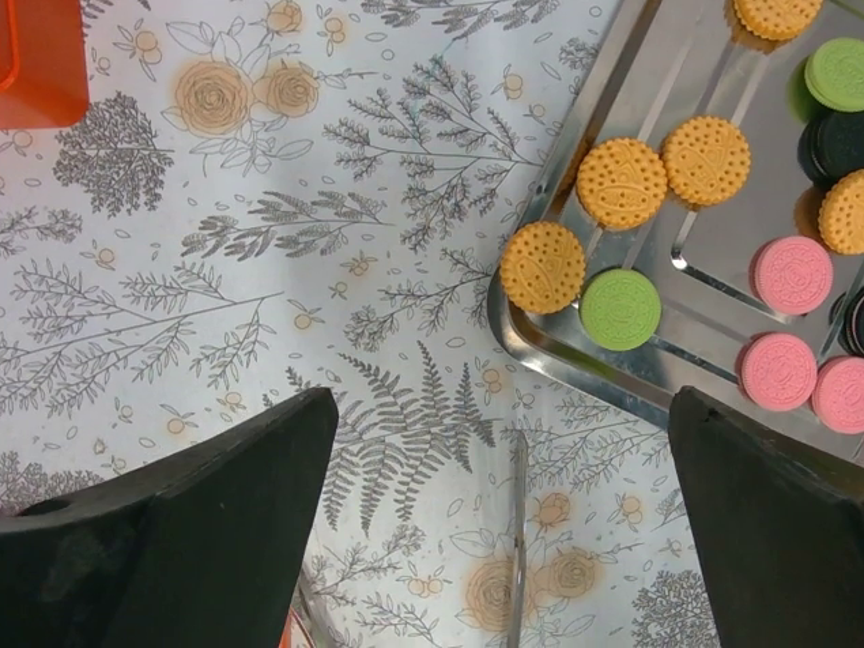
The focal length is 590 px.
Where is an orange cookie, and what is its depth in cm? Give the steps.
Position in the image: (622, 184)
Edge pixels: (581, 203), (662, 163)
Span in the image = sqrt((662 - 581)^2 + (203 - 163)^2) = 90 px
Physical span ≈ 4.9 cm
Distance from the camera = focal length * physical span / span in the image = 590 * 4.9 / 90 = 32.1 cm
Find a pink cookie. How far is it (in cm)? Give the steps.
Position in the image: (778, 365)
Edge pixels: (777, 332), (777, 410)
Span in the image = 410 - 332 = 78 px
Physical span ≈ 4.4 cm
Distance from the camera = focal length * physical span / span in the image = 590 * 4.4 / 78 = 33.3 cm
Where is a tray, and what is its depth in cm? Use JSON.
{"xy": [682, 66], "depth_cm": 33.0}
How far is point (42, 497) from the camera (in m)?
0.311
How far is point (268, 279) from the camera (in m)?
0.316
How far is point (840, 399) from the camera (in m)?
0.337
